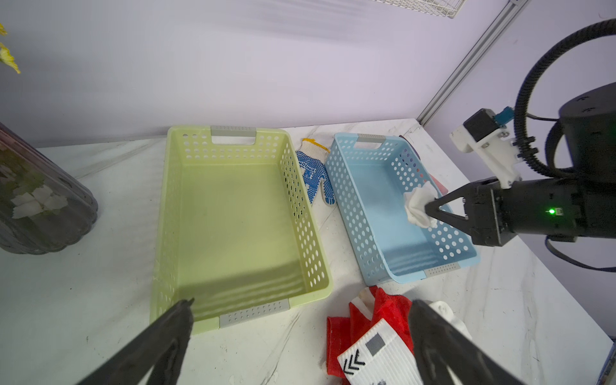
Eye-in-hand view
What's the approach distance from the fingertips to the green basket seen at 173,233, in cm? 18.8 cm
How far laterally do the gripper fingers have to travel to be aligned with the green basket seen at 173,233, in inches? Left 7.3 in
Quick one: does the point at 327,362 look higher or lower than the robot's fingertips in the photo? Lower
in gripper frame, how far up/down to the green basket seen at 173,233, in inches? Down 4.1 in
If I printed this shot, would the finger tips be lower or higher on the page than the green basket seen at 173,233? Lower
